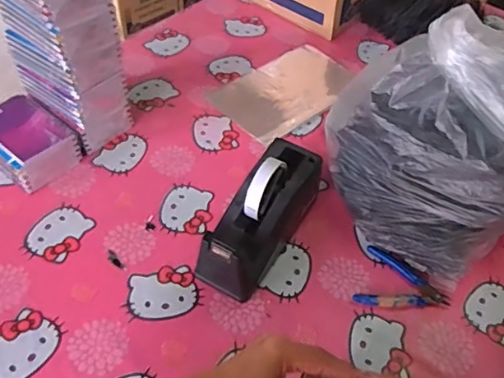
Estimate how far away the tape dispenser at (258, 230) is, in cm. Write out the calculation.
Endpoints: (307, 149), (211, 287)
Physical size: about 21.8 cm
Size in the image = sqrt((307 - 211)^2 + (287 - 149)^2) = 168 px
Focal length: about 520 px
Distance = focal length * physical size / size in the image = 520 * 21.8 / 168 = 67.5 cm
